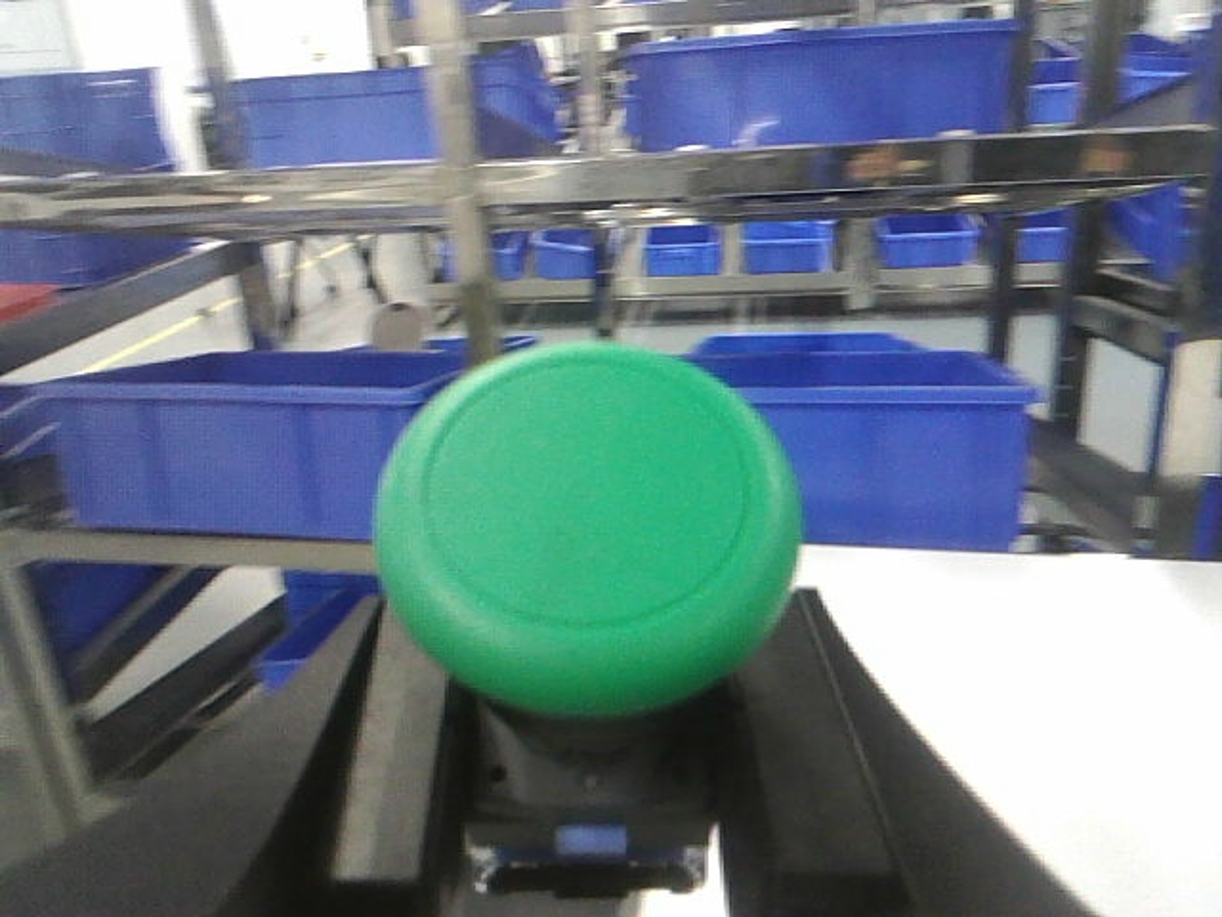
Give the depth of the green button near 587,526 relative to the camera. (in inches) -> 3.2 in.
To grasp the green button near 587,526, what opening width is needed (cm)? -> 3.7 cm.
